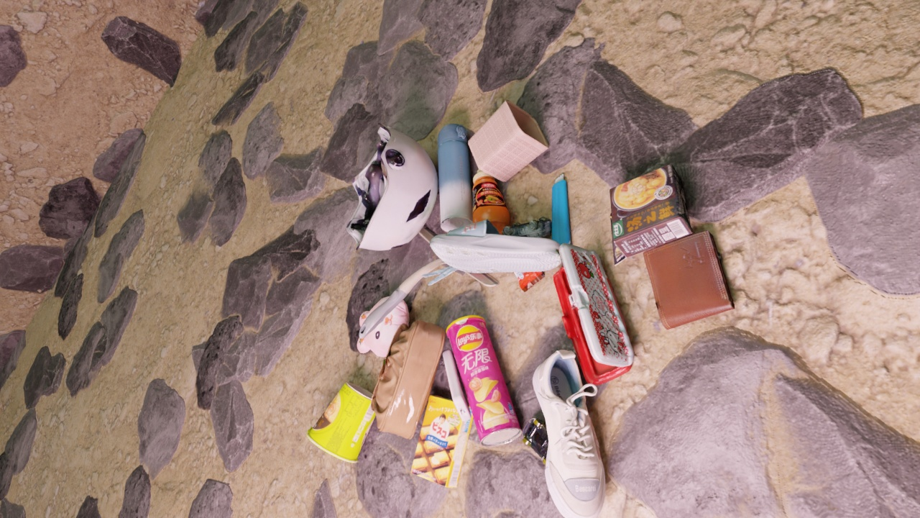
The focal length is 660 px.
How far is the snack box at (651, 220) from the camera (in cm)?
98.3
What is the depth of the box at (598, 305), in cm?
98.7
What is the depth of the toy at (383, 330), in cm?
131.3
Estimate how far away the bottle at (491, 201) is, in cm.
121.8
